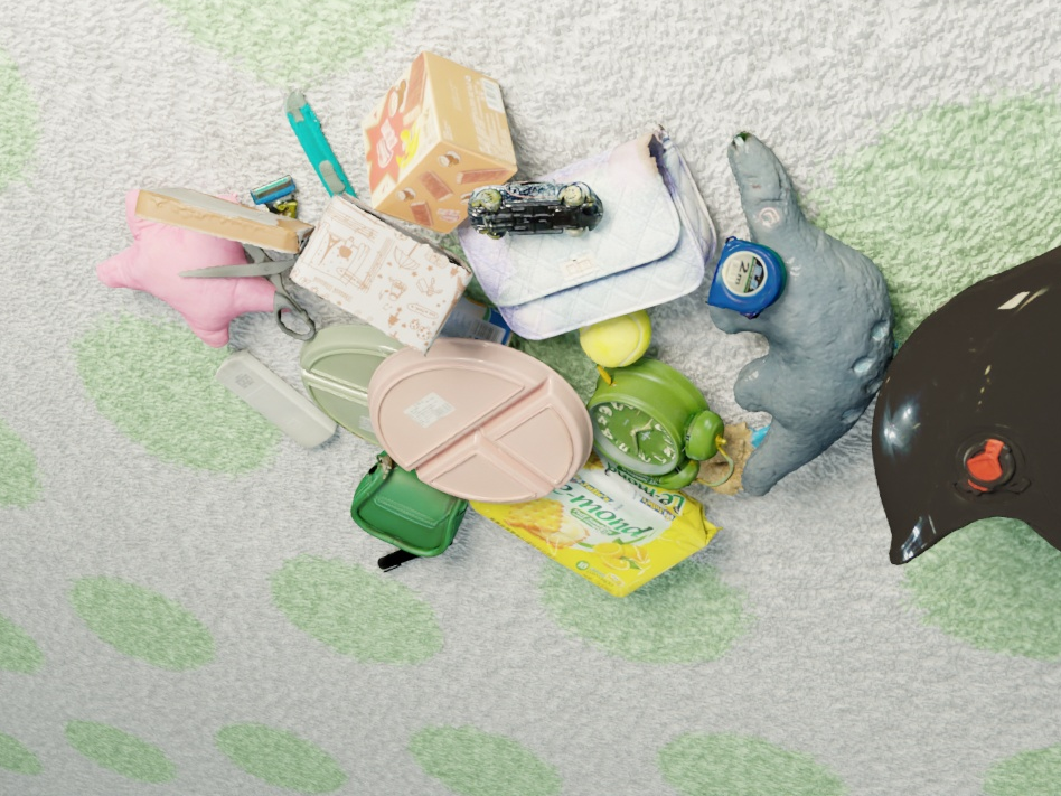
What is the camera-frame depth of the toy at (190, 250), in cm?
103.1
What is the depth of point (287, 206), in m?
0.99
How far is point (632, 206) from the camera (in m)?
0.83
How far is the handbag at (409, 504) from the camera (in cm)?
120.9
